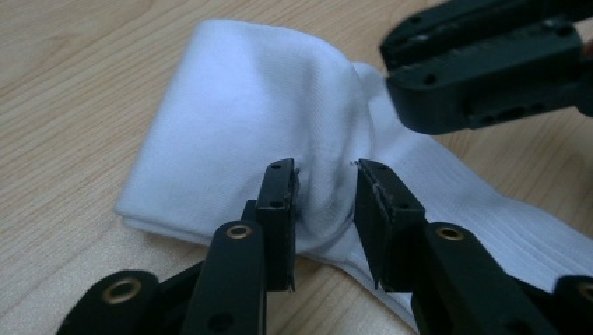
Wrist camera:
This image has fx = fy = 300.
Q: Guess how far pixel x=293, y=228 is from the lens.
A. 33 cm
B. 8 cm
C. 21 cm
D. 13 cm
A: B
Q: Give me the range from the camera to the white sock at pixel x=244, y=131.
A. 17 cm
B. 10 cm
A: B
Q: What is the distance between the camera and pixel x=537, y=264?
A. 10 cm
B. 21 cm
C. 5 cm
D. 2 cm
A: A
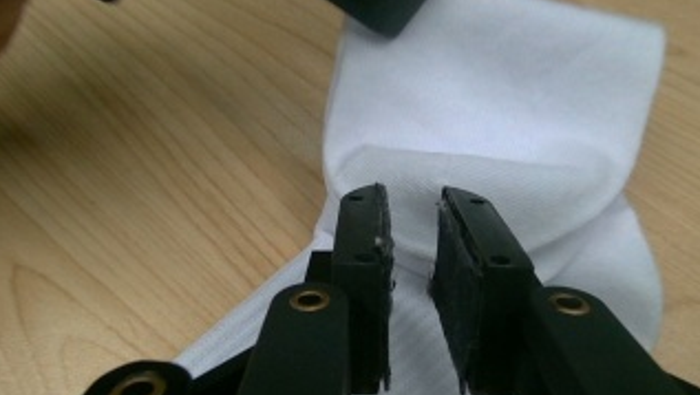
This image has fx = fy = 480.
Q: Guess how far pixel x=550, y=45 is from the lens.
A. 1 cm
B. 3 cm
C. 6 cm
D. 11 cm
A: D
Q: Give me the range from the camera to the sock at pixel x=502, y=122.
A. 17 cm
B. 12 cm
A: B
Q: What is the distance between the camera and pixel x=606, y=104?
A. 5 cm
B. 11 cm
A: B
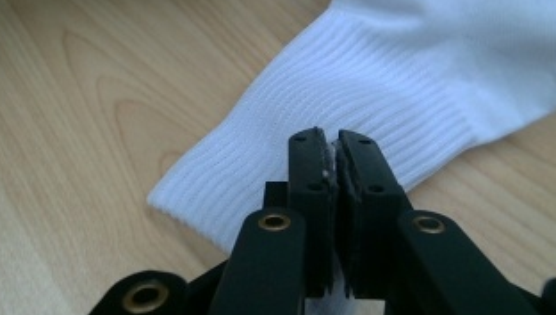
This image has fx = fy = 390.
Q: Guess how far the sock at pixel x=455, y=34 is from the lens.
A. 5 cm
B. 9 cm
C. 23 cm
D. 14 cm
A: D
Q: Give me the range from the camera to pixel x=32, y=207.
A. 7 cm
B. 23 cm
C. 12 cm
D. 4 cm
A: C
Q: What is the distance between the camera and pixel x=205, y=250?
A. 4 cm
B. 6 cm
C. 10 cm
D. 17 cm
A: C
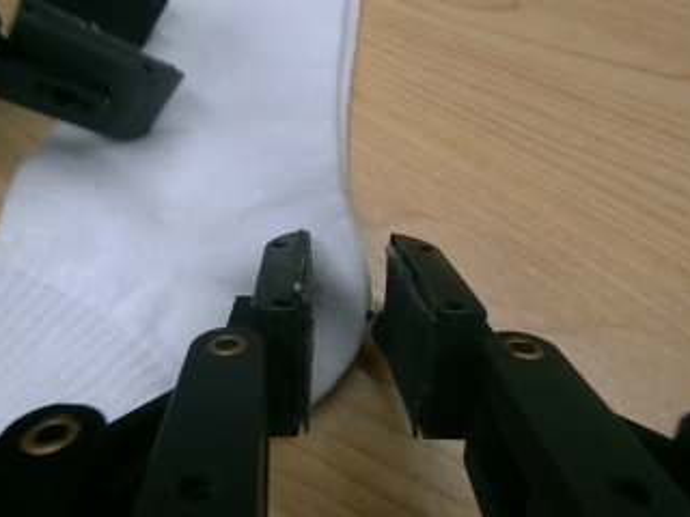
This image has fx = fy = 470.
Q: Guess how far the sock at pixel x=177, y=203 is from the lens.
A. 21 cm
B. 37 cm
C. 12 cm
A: C
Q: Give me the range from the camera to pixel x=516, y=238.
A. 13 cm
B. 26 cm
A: A
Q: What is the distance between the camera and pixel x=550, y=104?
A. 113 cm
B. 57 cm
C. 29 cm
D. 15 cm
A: D
